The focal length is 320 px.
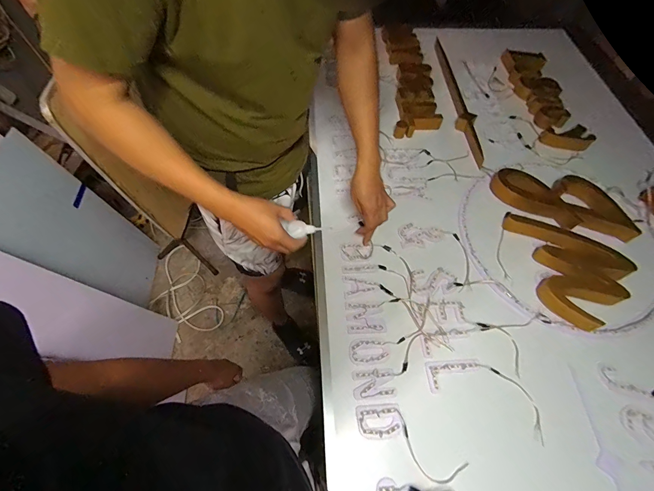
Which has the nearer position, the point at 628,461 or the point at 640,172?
the point at 628,461

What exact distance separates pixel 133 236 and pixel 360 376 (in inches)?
47.86

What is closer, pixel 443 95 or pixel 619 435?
pixel 619 435

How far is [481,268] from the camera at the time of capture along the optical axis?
0.751m

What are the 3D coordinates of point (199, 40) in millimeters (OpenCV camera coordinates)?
(-167, -267, 422)

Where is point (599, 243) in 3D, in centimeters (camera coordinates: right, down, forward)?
(64.2, -0.6, 76.0)

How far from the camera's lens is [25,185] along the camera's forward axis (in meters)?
1.062

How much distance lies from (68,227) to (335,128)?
106.4cm

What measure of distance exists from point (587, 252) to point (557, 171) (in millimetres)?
315

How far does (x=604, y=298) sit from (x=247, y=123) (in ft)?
2.736

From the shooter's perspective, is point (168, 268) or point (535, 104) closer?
point (535, 104)

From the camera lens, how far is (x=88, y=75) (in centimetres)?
39.4

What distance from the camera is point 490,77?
3.692ft

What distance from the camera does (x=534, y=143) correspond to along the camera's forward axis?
977 millimetres

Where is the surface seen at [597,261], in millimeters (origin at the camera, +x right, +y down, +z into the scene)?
(601, 36, 719)

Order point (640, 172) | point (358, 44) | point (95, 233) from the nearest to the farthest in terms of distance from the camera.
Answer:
point (358, 44) < point (640, 172) < point (95, 233)

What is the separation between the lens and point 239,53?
45.3 centimetres

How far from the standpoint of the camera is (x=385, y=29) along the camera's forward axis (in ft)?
3.827

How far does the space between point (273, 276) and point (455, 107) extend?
1043 mm

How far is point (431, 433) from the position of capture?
0.615 metres

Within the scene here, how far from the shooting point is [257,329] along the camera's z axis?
4.764ft

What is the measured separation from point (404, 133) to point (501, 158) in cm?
28.8

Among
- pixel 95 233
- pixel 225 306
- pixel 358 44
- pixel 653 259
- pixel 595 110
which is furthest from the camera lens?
pixel 225 306
